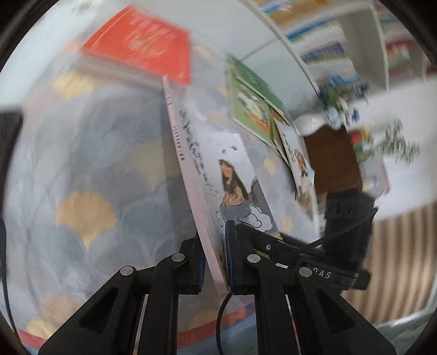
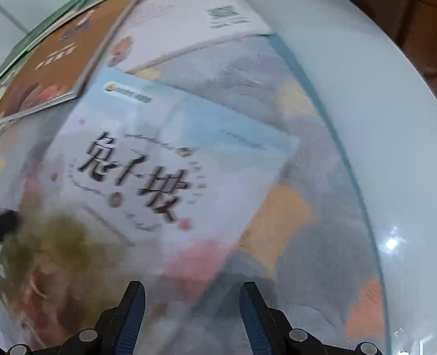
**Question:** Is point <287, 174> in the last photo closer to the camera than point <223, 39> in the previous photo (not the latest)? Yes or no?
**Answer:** Yes

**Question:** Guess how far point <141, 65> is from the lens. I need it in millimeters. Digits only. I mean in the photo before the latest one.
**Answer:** 154

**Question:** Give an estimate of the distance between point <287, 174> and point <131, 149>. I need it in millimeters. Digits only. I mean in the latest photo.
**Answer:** 93

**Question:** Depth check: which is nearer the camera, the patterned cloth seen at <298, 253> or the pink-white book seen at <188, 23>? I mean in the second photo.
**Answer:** patterned cloth

